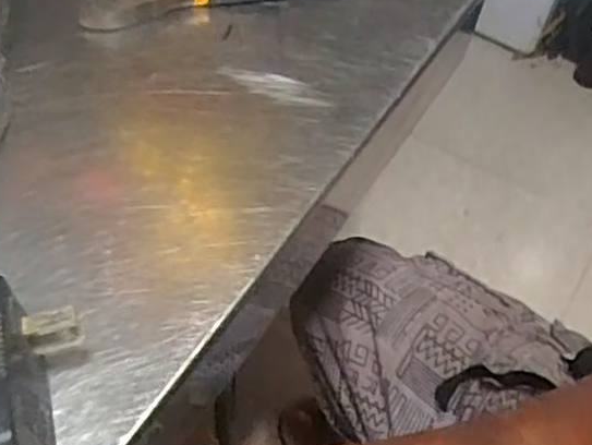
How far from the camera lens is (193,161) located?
31.0 cm

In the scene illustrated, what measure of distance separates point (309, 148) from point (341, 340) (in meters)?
0.27

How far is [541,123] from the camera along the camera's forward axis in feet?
4.71

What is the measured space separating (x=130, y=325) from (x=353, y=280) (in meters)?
0.33

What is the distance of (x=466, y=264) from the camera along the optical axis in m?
1.24

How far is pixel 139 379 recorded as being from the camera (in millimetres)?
250

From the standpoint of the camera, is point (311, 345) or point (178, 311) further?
point (311, 345)

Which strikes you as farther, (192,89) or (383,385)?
(383,385)

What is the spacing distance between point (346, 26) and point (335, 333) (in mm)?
268

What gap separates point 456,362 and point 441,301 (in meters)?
0.05

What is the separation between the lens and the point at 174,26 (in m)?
0.36

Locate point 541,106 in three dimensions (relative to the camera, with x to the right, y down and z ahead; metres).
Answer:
(0.497, -0.236, 1.473)

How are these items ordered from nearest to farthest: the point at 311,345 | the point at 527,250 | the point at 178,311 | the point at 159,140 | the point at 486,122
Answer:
the point at 178,311, the point at 159,140, the point at 311,345, the point at 527,250, the point at 486,122

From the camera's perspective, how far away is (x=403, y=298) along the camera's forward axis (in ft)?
1.78

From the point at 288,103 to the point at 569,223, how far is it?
1027mm

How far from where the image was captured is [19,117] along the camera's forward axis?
319 millimetres

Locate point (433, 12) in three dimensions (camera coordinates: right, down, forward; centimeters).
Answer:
(7.2, -11.1, 38.2)

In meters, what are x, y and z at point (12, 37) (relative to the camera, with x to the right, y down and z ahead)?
(-0.134, -0.087, 0.343)

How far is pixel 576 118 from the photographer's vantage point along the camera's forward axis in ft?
4.71

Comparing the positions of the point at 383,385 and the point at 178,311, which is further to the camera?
the point at 383,385

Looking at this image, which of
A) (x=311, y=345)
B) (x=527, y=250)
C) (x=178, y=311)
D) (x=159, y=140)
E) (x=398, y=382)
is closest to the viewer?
(x=178, y=311)

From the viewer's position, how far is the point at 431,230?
121.9 centimetres
